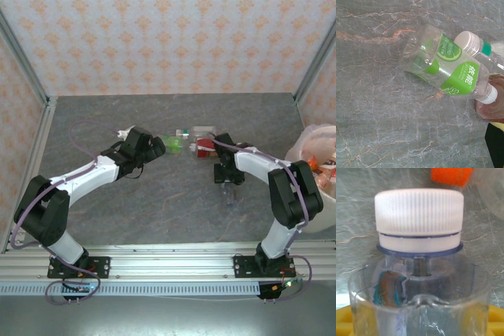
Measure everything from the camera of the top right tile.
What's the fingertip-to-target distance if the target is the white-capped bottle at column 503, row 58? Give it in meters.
I'd put it at 0.225 m.
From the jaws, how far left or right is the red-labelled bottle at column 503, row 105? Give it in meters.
That's 0.141 m right.
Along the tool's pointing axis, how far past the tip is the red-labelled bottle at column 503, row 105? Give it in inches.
4.7 in more.
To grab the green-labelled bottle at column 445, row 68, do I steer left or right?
Right!
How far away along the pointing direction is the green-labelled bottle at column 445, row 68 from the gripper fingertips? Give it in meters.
I'd say 0.103 m.
